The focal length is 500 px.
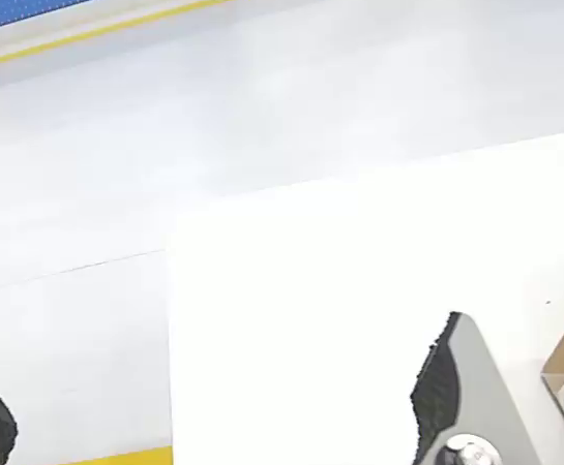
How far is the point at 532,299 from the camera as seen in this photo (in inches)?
15.83

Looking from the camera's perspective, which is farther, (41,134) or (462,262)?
(41,134)

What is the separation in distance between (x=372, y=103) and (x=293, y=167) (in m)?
0.413

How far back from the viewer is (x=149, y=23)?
2587 mm

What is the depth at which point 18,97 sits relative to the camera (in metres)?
2.193

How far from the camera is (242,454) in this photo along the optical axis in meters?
0.320

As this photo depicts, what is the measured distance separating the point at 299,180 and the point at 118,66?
47.57 inches

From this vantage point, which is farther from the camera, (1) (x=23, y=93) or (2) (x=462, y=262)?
(1) (x=23, y=93)

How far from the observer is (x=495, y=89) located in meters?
1.829

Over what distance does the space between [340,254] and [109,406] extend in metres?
0.872

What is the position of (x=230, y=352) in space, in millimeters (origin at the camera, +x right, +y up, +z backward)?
(-39, -93, -377)

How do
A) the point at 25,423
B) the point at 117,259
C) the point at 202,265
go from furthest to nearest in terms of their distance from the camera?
the point at 117,259
the point at 25,423
the point at 202,265

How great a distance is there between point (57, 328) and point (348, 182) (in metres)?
1.044

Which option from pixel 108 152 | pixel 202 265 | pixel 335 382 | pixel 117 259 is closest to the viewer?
pixel 335 382

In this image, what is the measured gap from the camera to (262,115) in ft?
6.130

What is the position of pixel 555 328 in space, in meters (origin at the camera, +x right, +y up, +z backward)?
(0.195, -0.069, -0.385)

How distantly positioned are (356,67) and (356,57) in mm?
79

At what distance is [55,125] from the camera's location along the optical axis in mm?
1979

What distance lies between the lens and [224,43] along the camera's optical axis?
7.551ft

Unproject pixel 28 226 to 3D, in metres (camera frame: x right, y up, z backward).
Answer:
(-0.838, 0.028, -1.554)

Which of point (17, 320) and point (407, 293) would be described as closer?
point (407, 293)

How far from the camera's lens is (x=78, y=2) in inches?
102.42

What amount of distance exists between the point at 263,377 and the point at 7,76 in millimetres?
2570
